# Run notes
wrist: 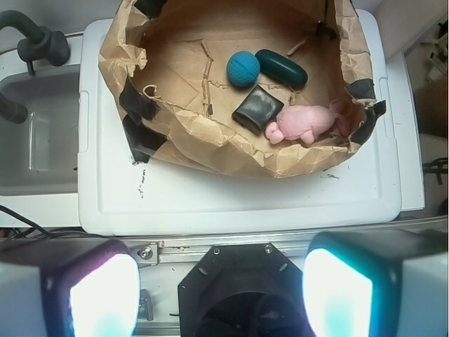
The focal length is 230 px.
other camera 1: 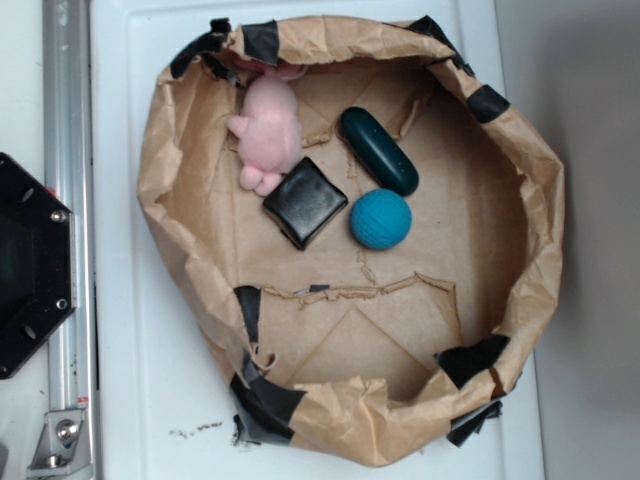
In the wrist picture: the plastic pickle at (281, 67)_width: 30 millimeters.
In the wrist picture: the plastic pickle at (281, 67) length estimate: 70 millimeters.
